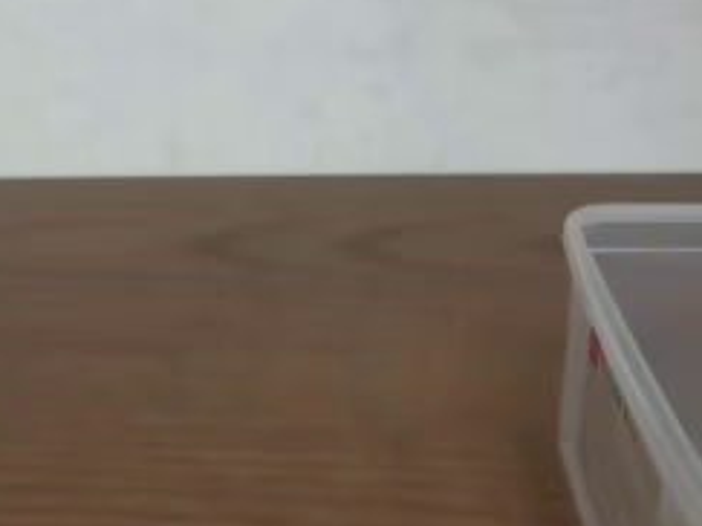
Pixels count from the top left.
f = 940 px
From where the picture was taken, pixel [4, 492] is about 346 millimetres away.
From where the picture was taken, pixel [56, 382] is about 409 millimetres away.
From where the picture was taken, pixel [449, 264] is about 515 millimetres away.
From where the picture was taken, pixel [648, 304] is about 349 millimetres away.
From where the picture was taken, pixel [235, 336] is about 446 millimetres away.
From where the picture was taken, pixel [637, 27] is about 564 millimetres away.
